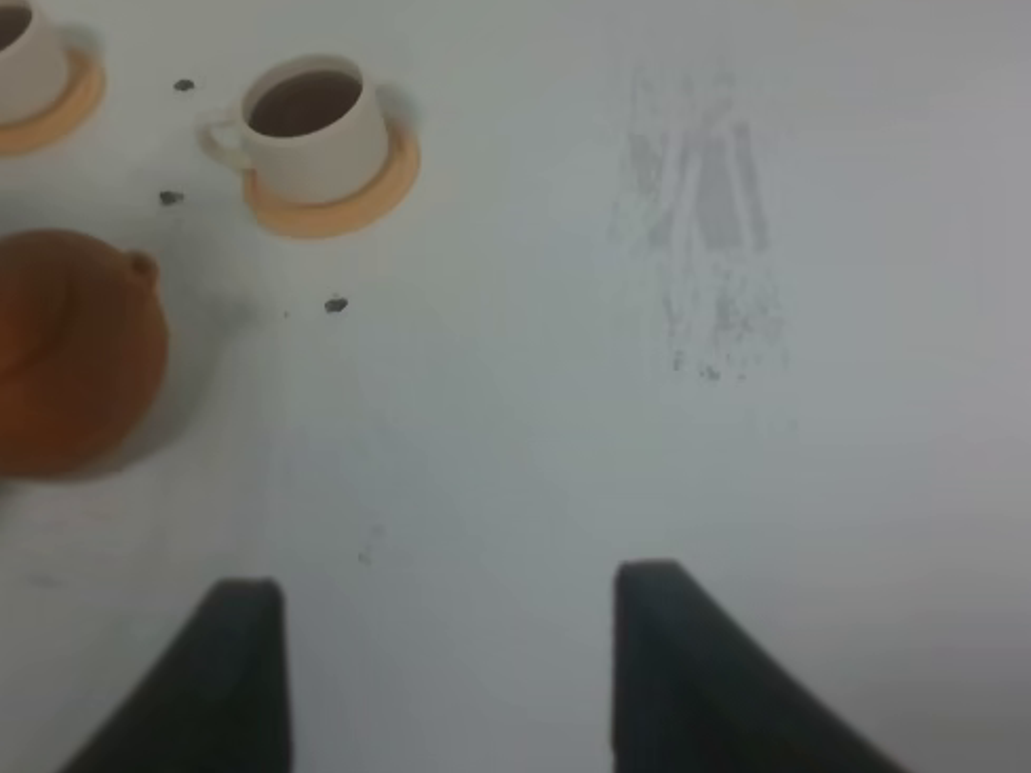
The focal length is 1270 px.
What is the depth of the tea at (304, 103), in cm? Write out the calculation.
True size ≈ 4.7 cm
Endpoints: (250, 125), (359, 82)
Size in the image = √((359 - 250)² + (125 - 82)²) = 117 px
Distance from the camera = focal length · true size / size in the image = 1270 · 4.7 / 117 = 51.0 cm
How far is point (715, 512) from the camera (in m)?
0.39
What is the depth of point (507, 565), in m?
0.39
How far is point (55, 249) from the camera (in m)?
0.41
